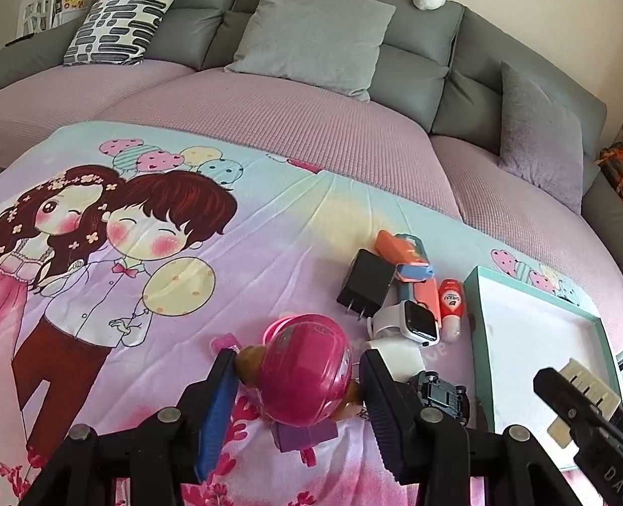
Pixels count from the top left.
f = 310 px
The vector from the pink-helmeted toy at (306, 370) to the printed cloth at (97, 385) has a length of 178 millimetres.
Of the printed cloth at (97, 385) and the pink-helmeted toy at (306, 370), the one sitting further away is the printed cloth.
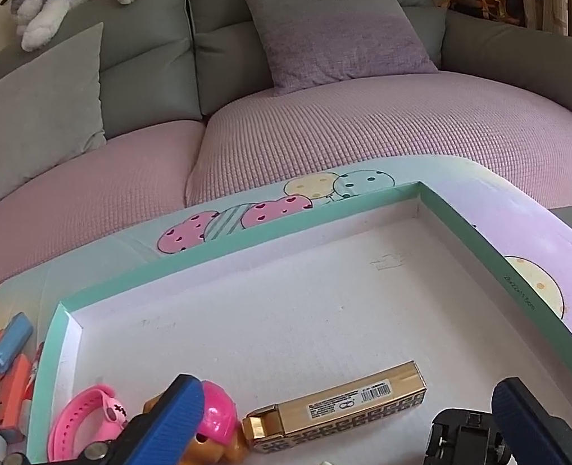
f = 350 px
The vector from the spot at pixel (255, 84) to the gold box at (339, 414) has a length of 842 millimetres.
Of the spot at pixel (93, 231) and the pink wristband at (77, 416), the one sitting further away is the spot at pixel (93, 231).
